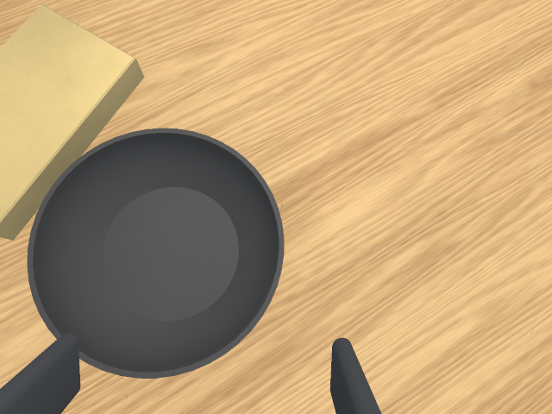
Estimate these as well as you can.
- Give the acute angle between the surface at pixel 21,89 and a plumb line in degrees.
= 90
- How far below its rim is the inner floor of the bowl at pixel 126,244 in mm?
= 26
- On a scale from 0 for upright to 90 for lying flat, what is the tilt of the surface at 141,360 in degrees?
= 25
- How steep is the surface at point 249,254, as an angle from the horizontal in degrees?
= 40
